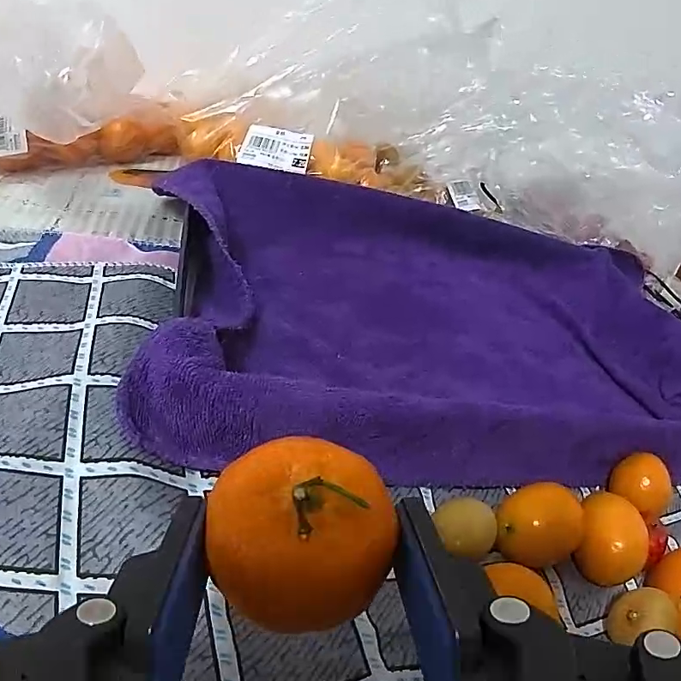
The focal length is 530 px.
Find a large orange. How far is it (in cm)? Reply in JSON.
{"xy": [302, 530], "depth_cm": 9.6}
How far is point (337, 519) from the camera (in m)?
0.10
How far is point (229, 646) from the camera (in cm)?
12.7
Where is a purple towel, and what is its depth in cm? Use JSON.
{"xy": [460, 348], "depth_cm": 26.8}
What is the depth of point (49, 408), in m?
0.17
